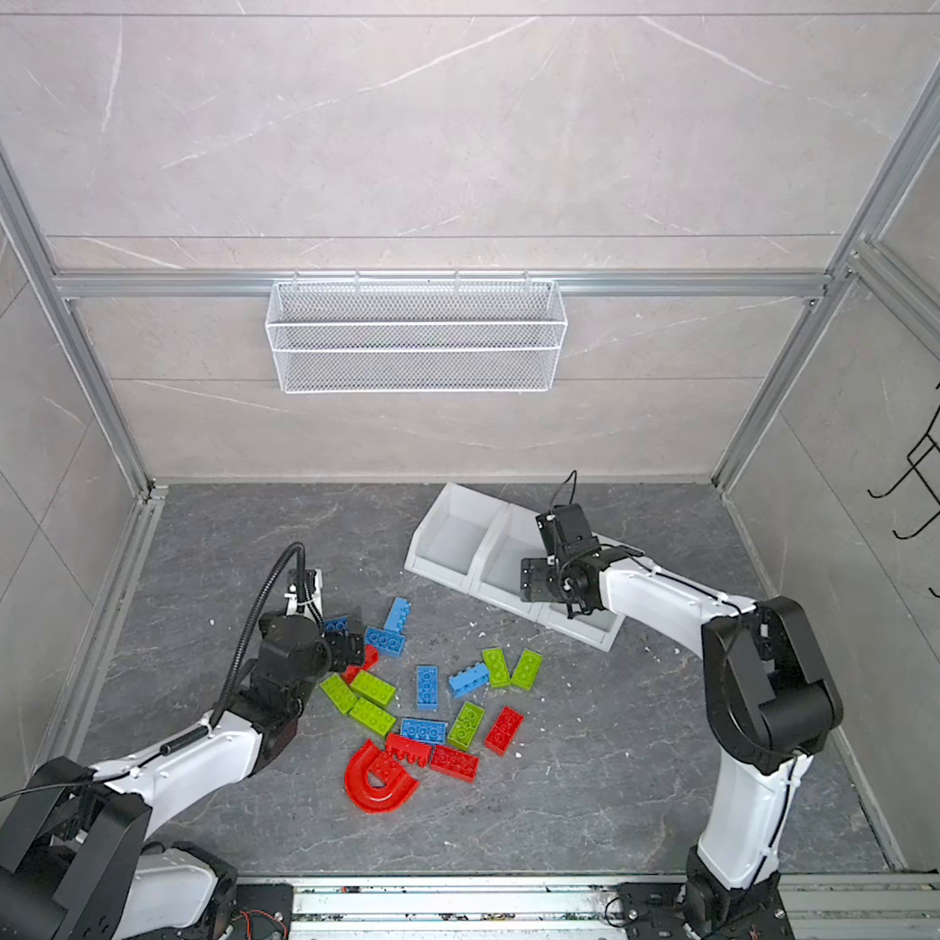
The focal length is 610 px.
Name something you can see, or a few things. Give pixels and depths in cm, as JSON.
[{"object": "green brick", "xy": [462, 733], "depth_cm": 88.2}, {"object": "green brick", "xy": [378, 690], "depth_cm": 92.9}, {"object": "blue brick upright", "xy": [397, 620], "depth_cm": 99.2}, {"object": "green brick", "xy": [372, 715], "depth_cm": 90.5}, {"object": "blue brick", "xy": [427, 685], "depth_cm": 92.9}, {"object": "white wire mesh basket", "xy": [511, 345], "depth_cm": 89.9}]
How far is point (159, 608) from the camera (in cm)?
104.4
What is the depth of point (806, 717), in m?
0.523
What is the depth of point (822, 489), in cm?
99.9
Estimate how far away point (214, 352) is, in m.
1.034
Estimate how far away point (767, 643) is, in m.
0.571
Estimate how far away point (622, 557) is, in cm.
72.7
